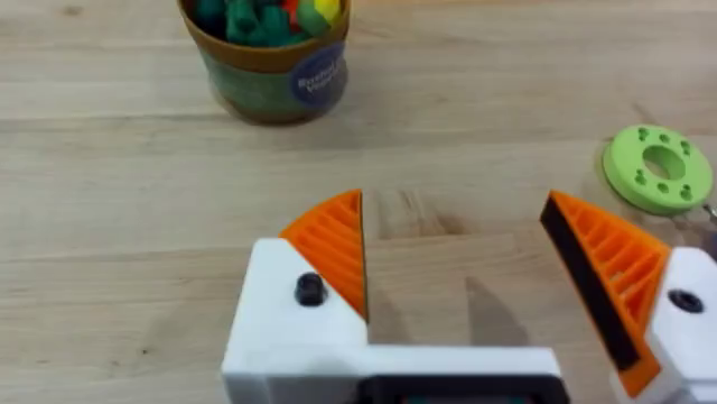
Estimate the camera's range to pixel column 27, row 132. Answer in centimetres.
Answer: 23.2 centimetres from the camera.
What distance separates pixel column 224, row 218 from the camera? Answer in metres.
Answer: Its depth is about 0.219 metres.
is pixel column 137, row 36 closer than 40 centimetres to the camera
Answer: yes
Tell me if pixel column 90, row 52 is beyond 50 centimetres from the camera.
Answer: no
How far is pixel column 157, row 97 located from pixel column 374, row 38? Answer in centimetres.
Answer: Best guess: 13.5 centimetres.
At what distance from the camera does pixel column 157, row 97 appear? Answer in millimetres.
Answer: Somewhere near 239 millimetres.
